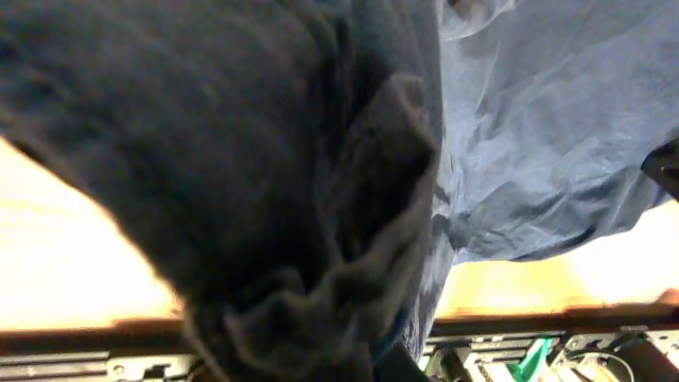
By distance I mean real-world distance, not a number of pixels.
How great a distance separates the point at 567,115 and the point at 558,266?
0.186 metres

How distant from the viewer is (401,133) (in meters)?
0.223

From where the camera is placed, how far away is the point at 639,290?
44.0cm

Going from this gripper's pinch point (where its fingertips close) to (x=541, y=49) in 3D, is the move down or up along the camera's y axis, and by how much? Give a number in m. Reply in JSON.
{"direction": "up", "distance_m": 0.143}

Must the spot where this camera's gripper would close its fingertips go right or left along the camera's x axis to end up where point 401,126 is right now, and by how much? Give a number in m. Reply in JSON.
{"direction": "right", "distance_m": 0.040}

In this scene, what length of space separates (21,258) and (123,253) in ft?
0.237

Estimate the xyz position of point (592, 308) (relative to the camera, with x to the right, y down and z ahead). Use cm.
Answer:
(32.5, 15.2, 44.1)

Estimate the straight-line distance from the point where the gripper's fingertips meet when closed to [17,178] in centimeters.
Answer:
26.5

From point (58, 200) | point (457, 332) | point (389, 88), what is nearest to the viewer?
point (389, 88)

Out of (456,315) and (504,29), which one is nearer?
(504,29)

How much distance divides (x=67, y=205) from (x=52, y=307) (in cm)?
11.1

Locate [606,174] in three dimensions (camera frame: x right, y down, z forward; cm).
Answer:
(25.4, -1.6, 32.8)

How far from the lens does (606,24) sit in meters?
0.261

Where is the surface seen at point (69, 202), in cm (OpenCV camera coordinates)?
(-19.9, 0.8, 24.9)

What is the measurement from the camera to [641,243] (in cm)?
39.3

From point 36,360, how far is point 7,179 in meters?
0.173

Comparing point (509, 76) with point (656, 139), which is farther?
point (656, 139)

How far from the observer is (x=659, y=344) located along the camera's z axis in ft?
1.480

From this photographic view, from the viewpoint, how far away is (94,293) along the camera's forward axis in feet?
0.964

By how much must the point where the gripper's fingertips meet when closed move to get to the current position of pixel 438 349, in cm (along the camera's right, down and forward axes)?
(11.2, 14.8, 29.8)

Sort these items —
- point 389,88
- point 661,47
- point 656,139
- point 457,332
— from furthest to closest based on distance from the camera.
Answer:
1. point 457,332
2. point 656,139
3. point 661,47
4. point 389,88

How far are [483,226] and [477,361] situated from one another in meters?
0.195

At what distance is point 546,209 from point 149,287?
384 millimetres

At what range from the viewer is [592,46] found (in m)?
0.269

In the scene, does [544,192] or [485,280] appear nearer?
[544,192]

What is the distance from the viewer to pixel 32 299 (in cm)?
28.6

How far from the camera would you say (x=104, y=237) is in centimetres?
26.8
